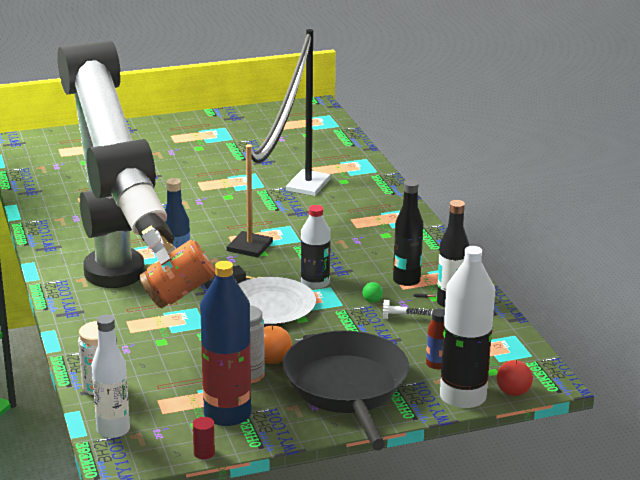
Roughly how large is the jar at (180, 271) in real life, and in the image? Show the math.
Real size ≈ 12.3 cm
Edges: (148, 293), (206, 255)
Apparent size = √((206 - 148)² + (293 - 255)²) = 69 px
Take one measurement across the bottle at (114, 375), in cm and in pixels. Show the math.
Real size ≈ 5.7 cm
Edges: (93, 377), (126, 375)
Apparent size = √((126 - 93)² + (377 - 375)²) = 33 px
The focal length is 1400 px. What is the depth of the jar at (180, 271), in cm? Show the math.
Distance = focal length × real size / apparent size = 1400 × 12.3 / 69 = 249.6 cm
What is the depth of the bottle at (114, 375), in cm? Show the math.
Distance = focal length × real size / apparent size = 1400 × 5.7 / 33 = 241.8 cm
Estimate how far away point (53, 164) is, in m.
3.519
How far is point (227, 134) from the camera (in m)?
3.694
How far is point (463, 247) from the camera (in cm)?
286.2
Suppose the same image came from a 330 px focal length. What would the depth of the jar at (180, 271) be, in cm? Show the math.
Distance = focal length × real size / apparent size = 330 × 12.3 / 69 = 58.8 cm
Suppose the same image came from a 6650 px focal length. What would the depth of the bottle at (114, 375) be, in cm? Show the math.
Distance = focal length × real size / apparent size = 6650 × 5.7 / 33 = 1148.6 cm
